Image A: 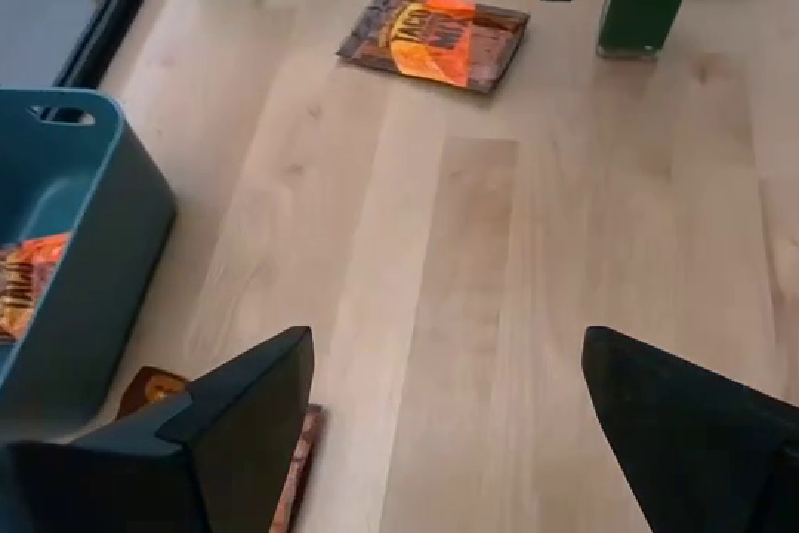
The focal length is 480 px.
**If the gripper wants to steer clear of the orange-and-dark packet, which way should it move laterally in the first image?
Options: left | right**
right

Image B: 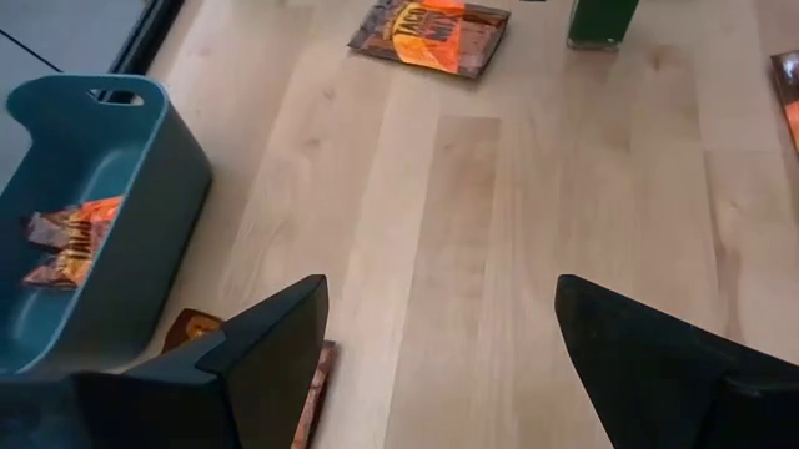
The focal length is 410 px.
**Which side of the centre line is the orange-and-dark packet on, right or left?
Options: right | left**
left

